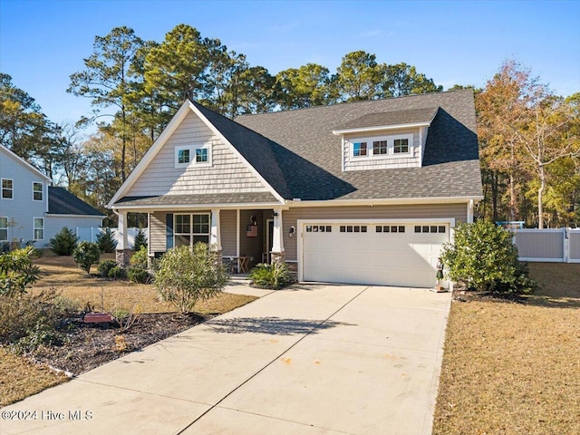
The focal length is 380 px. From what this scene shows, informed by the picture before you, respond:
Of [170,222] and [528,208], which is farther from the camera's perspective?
[528,208]

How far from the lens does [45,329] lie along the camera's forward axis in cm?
636

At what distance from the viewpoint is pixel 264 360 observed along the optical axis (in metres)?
5.63

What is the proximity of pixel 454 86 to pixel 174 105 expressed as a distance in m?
25.6

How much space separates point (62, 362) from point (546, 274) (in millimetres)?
15716

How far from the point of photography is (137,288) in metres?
11.7

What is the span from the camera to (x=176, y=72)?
1160 inches

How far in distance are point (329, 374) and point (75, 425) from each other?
2983 millimetres

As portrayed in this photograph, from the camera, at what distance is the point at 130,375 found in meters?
5.04

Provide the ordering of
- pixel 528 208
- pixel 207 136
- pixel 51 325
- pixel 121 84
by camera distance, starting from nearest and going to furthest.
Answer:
pixel 51 325 < pixel 207 136 < pixel 121 84 < pixel 528 208

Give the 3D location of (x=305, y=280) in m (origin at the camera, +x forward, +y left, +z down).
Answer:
(12.95, -0.54, 2.15)

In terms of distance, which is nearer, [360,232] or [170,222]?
[360,232]

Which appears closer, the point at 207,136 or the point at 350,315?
the point at 350,315

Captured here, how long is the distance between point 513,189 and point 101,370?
3370 cm

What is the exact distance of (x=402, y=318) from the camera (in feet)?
26.6

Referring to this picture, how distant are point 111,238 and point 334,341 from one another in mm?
20340

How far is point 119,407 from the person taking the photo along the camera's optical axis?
4.16 m

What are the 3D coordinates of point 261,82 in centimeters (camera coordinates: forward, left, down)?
(3259, 245, -1154)

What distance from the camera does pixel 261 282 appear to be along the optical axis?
11.8 m

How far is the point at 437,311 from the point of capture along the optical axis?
344 inches

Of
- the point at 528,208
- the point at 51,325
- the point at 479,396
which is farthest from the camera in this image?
the point at 528,208

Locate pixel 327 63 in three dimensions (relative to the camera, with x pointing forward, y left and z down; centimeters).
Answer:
(3338, -330, -1349)

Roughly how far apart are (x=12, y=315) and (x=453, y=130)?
45.1 feet
